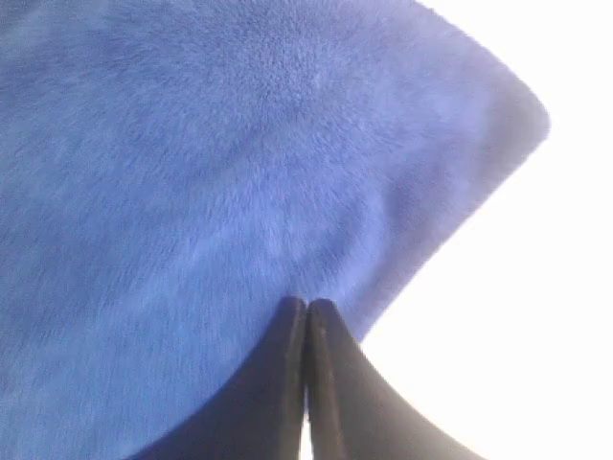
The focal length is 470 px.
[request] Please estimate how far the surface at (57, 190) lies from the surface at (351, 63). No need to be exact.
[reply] ~11 centimeters
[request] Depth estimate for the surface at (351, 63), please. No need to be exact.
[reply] I'd estimate 17 centimeters.
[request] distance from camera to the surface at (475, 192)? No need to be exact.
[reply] 19 centimeters, roughly.
